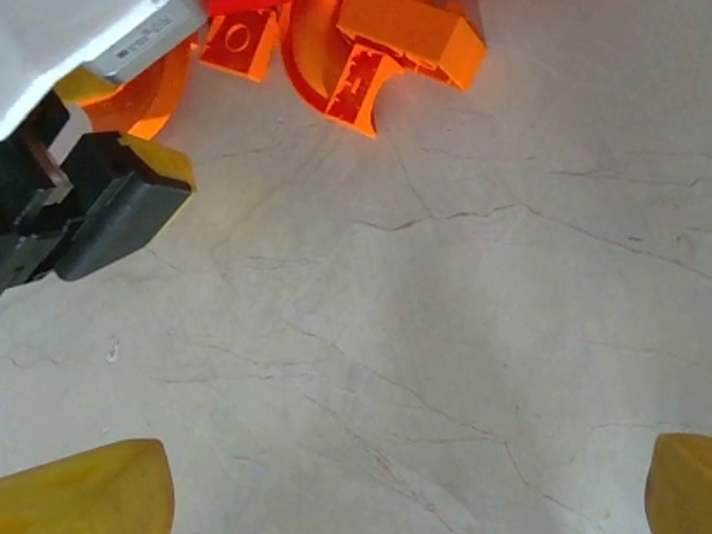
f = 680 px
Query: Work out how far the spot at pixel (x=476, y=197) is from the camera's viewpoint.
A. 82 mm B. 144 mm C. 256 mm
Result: C
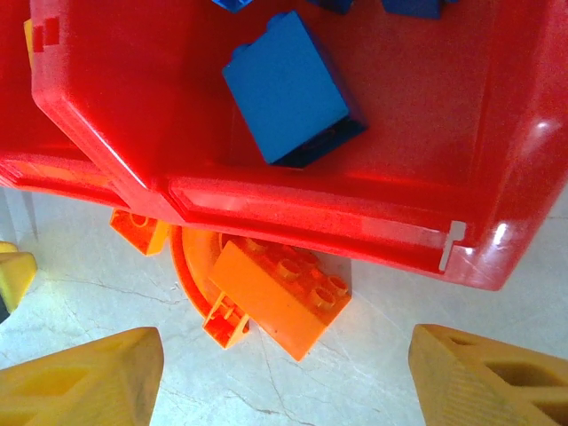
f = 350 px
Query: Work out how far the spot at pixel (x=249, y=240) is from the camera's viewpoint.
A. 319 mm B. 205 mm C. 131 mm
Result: C
